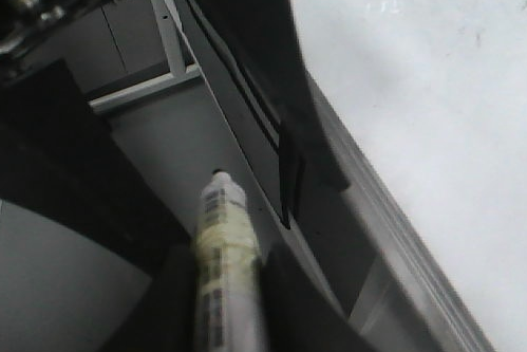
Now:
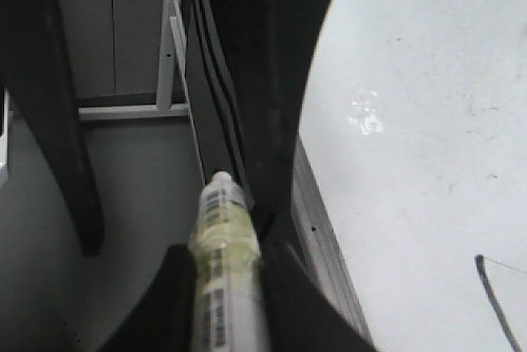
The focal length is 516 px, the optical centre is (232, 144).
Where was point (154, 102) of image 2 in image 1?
[168, 69]
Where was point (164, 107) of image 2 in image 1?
[179, 71]
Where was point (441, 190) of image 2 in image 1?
[468, 44]
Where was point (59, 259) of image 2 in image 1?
hidden
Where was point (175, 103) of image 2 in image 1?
[188, 64]
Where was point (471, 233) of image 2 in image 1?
[518, 83]
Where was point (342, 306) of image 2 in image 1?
[381, 219]
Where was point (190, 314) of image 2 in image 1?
on the gripper
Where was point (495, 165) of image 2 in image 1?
out of view
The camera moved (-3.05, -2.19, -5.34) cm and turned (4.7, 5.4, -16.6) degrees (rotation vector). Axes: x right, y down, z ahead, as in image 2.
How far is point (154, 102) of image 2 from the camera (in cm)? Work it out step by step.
Match in image 1: (168, 69)
Lens distortion: small
Corrected for the turn = (168, 69) rotated by (-4.7, -5.4, 16.6) degrees = (138, 88)
Disparity in x = 138 - 154 = -16 px
Pixels from centre = 138 - 232 = -94 px
Depth = (focal length · move right - pixels from centre · move ahead) / disparity = (516 · (-3.05) - (-94) · (-5.34)) / (-16) = (-1573.8 - 501.96) / (-16) = -2075.76 / (-16) = 129.7 cm
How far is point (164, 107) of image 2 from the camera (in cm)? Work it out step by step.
Match in image 1: (179, 71)
Lens distortion: small
Corrected for the turn = (179, 71) rotated by (-4.7, -5.4, 16.6) degrees = (148, 93)
Disparity in x = 148 - 164 = -16 px
Pixels from centre = 148 - 232 = -84 px
Depth = (focal length · move right - pixels from centre · move ahead) / disparity = (516 · (-3.05) - (-84) · (-5.34)) / (-16) = (-1573.8 - 448.56) / (-16) = -2022.36 / (-16) = 126.4 cm
